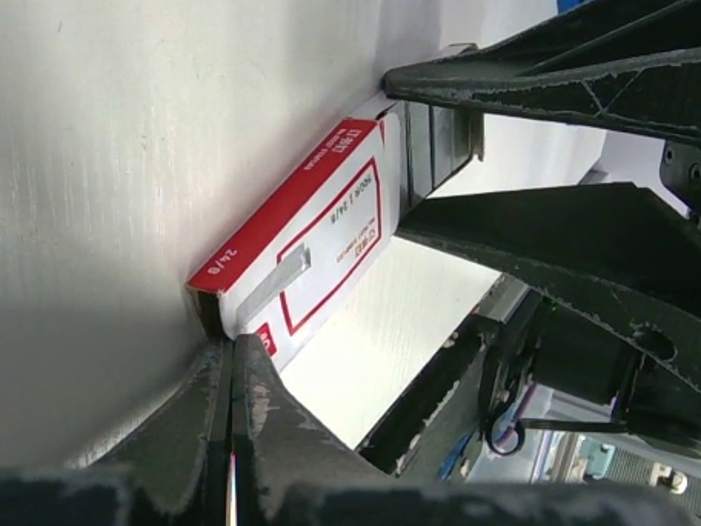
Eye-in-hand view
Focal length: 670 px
### Compute the depth of pixel x=223, y=2 in camera coordinates. [m]
about 0.119 m

### Estimate how far from the lens pixel x=176, y=405 is. [m]
about 0.096 m

### Which is farther away in this picture, pixel x=6, y=85 or pixel x=146, y=225?
pixel x=146, y=225

### depth of pixel x=366, y=325
[m]
about 0.233 m

### Say which is more distant from the camera: pixel x=188, y=123 or pixel x=332, y=356.
pixel x=332, y=356

### Measure pixel x=6, y=85 to pixel x=332, y=356, straight line. [m]
about 0.147 m

